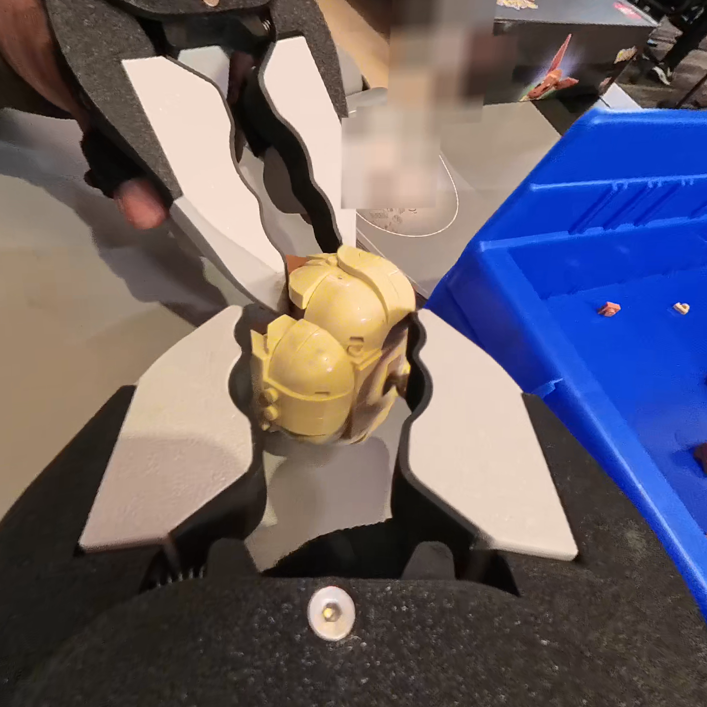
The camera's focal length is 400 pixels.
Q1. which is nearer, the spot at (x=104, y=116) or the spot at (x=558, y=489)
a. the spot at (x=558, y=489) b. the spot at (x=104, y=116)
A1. a. the spot at (x=558, y=489)

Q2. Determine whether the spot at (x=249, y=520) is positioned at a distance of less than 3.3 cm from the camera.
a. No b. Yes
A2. a. No

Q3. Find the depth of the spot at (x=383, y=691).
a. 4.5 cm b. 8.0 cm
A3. a. 4.5 cm

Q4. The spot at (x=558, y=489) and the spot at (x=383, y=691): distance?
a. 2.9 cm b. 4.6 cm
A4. b. 4.6 cm

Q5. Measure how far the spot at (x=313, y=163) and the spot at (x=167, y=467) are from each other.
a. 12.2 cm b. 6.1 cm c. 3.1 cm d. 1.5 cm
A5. a. 12.2 cm

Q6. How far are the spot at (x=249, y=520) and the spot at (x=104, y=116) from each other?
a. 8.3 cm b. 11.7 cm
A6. b. 11.7 cm

